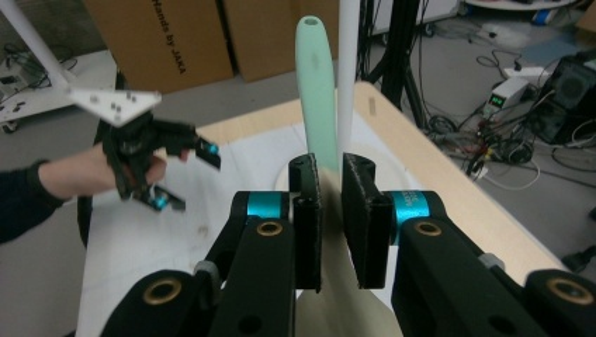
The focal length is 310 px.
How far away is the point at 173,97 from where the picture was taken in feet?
6.188

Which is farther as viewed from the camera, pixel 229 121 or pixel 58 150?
pixel 58 150

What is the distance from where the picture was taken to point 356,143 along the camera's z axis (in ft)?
1.786

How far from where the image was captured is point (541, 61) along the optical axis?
5.894ft

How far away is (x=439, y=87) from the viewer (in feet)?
5.650

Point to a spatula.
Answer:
[316,84]

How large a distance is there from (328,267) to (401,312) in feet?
0.098

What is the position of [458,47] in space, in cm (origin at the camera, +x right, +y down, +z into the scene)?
(106.5, -80.0, 200.3)

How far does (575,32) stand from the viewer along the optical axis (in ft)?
6.516

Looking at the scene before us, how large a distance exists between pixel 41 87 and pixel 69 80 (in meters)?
0.159

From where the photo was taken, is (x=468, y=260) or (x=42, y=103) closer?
(x=468, y=260)

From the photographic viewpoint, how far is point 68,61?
6.976ft

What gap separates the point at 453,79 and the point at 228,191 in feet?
5.624

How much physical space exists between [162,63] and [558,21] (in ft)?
8.671

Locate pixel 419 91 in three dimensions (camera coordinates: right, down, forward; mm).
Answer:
(687, -429, 1715)

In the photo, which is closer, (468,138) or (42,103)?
(468,138)

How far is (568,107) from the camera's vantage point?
123.2 centimetres

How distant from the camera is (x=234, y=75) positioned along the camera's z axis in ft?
6.568
